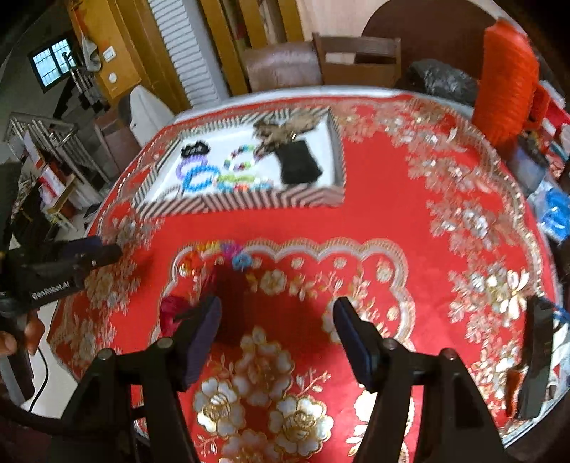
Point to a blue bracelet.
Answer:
(198, 178)

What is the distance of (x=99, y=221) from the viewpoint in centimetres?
37.3

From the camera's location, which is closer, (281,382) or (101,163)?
(281,382)

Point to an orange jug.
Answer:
(506, 82)

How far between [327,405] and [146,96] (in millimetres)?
1202

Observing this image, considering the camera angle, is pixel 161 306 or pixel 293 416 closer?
pixel 293 416

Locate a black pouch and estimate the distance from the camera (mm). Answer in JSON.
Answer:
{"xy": [299, 164], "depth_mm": 269}

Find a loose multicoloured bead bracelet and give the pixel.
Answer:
[223,249]

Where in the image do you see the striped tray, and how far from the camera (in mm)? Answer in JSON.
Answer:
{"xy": [249, 203], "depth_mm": 274}

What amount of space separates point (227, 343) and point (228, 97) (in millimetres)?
1383

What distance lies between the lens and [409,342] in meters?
0.160

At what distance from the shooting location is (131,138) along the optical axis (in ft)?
2.836

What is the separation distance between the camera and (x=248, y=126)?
40.0 cm

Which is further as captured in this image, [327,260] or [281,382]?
[327,260]

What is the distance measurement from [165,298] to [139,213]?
0.611ft

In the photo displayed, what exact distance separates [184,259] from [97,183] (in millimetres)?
2496

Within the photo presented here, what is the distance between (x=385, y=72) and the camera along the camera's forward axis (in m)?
0.643

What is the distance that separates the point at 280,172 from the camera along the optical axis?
1.021ft

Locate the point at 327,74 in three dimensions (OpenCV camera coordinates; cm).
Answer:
(22.0, -71.7, 70.4)

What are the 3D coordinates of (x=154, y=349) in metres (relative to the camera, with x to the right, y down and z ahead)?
(-0.048, 0.042, 0.069)

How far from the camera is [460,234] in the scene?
0.661 ft

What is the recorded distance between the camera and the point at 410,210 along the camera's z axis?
0.774 feet
